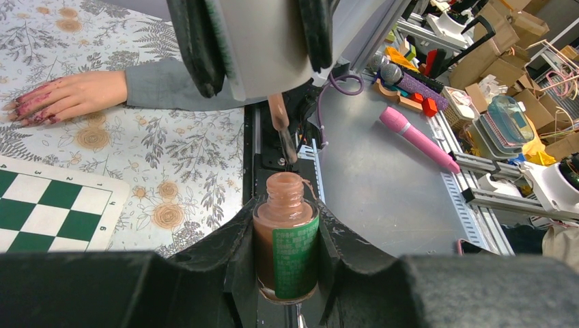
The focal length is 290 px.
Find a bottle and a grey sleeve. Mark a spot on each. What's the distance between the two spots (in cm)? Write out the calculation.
Bottle: pixel (286, 219), depth ~ 10.2 cm
Grey sleeve: pixel (162, 88), depth ~ 50.6 cm
Offset across the image ~ 27.0 cm
Depth offset = 50.6 - 10.2 = 40.4 cm
Total distance = sqrt(offset across the image**2 + depth offset**2) = sqrt(27.0**2 + 40.4**2) = 48.6 cm
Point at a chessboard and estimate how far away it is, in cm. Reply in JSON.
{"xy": [61, 203], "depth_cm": 37.7}
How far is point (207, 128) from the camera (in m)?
0.537
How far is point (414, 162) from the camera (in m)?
0.701
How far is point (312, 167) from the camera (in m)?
0.569
